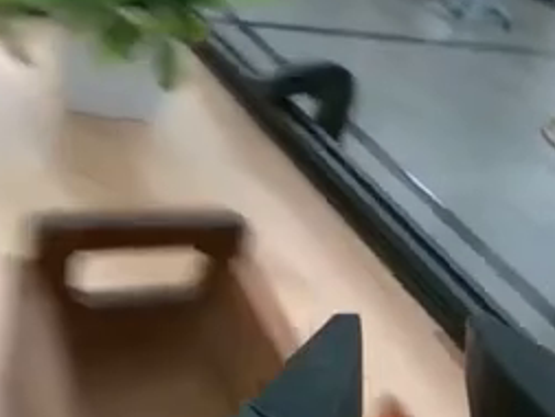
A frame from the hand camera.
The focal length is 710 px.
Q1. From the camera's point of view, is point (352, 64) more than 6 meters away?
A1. no

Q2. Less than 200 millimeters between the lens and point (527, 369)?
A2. yes

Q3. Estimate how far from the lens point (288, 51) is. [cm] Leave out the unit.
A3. 309.0

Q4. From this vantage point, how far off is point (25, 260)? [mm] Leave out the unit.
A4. 220

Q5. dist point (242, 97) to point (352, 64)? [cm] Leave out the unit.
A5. 278.6

